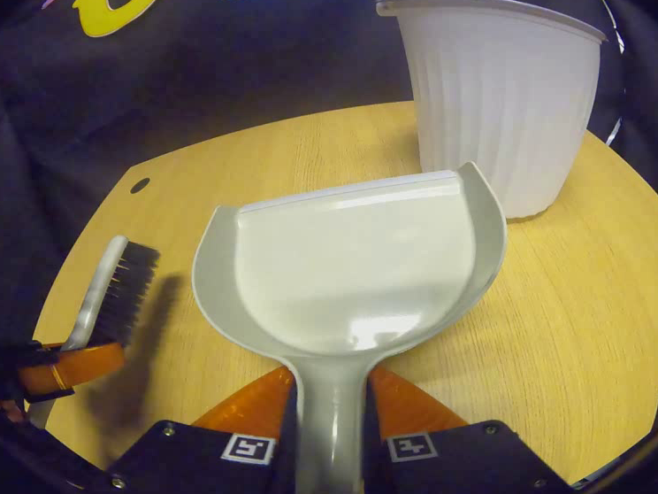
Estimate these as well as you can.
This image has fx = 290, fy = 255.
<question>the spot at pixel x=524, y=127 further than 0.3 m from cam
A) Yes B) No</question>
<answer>B)</answer>
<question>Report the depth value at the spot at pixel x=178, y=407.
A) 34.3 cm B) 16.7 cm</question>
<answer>B)</answer>
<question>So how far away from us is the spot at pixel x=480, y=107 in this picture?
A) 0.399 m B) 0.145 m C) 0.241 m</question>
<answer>B)</answer>
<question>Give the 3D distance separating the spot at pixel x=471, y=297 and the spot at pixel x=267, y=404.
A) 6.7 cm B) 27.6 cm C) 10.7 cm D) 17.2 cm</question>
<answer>C)</answer>
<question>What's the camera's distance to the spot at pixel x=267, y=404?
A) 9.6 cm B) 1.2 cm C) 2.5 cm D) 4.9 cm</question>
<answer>A)</answer>
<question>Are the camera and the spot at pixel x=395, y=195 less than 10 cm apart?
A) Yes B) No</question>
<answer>B)</answer>
